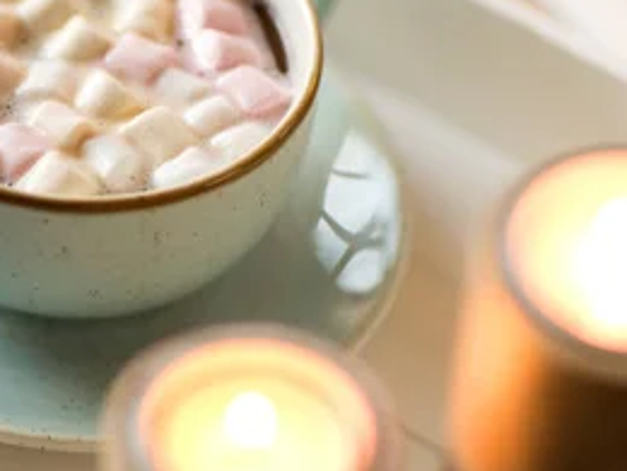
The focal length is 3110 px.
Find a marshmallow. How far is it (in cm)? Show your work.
Location: (59, 177)
Edge pixels: (25, 175), (100, 184)
Span in pixels = √((100 − 25)² + (184 − 175)²) = 76 px
True span ≈ 1.6 cm
Distance from the camera = focal length × true span / span in pixels = 3110 × 1.6 / 76 = 65.5 cm
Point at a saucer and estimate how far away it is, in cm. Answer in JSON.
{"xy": [61, 356], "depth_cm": 71.0}
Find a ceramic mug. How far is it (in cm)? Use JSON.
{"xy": [100, 225], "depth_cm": 67.2}
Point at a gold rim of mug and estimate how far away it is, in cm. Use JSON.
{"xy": [56, 201], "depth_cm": 66.8}
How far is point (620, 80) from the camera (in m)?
0.733
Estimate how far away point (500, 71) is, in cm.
75.6
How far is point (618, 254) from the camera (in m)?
0.559
